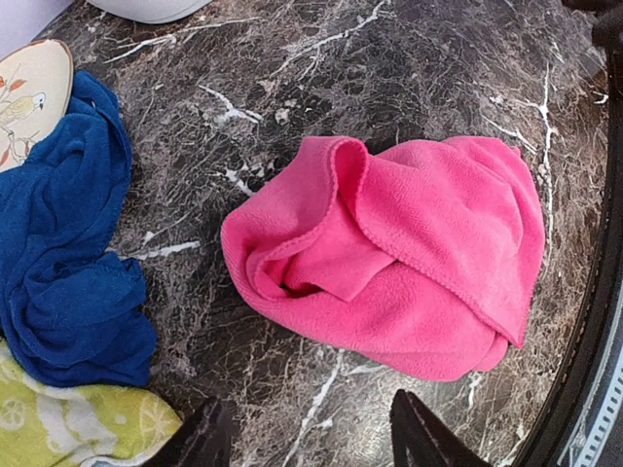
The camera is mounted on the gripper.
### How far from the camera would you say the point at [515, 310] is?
21 cm.

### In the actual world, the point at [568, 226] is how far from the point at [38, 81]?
57 cm.

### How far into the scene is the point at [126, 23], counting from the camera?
29 cm.

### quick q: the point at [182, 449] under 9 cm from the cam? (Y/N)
Y.

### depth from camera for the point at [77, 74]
25 cm.

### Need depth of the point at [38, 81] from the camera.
25 cm.

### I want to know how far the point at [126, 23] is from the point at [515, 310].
47 cm.

